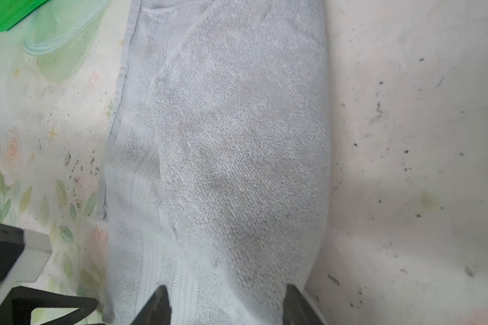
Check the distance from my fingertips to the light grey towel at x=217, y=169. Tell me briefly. About 8.0 cm from the light grey towel.
